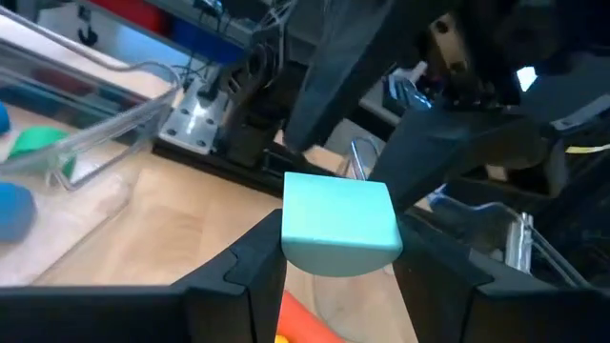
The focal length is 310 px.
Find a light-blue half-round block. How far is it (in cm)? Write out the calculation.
Location: (341, 242)
Edge pixels: (282, 223), (398, 229)
Apparent size = sqrt((398 - 282)**2 + (229 - 223)**2) = 116 px
True size ~ 3.5 cm
Depth = focal length * true size / apparent size = 310 * 3.5 / 116 = 9.4 cm
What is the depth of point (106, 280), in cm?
19.1
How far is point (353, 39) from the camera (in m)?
0.100
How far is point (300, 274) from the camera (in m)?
0.274
